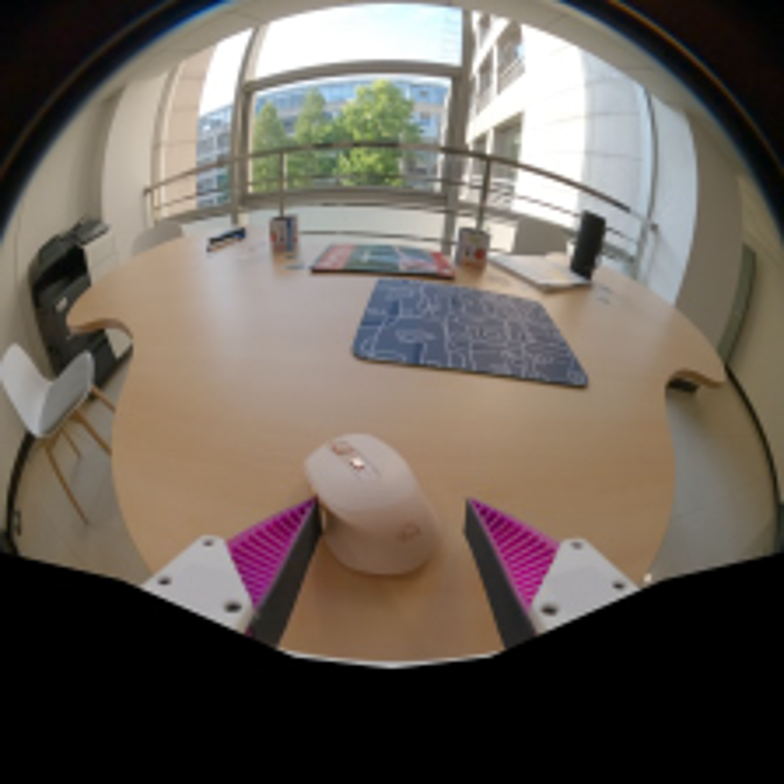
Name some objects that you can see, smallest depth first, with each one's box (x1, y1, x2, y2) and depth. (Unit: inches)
dark blue mouse pad: [354, 280, 588, 388], 15.9 in
colorful book: [312, 245, 455, 280], 23.6 in
white notebook: [490, 252, 592, 290], 27.1 in
white chair: [511, 217, 567, 256], 53.1 in

